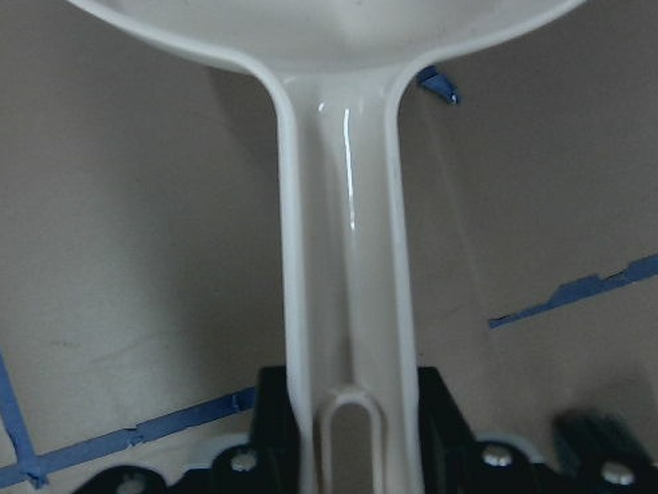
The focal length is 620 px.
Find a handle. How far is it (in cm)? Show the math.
Location: (348, 312)
Edges: (285, 293), (409, 286)
Size in pixels = √((409 - 285)² + (293 - 286)²) = 124 px
True size ≈ 2.9 cm
Distance = focal length · true size / size in pixels = 620 · 2.9 / 124 = 14.5 cm
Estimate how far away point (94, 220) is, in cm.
30.6
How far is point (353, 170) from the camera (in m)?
0.15
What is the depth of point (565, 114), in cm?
30.9
